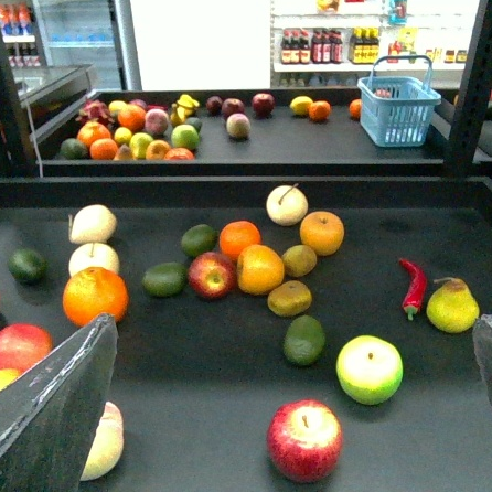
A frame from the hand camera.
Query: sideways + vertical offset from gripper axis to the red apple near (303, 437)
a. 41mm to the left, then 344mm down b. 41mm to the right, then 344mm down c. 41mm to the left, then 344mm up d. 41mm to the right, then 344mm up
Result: b
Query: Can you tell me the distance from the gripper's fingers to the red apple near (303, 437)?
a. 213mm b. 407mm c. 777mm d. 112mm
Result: b
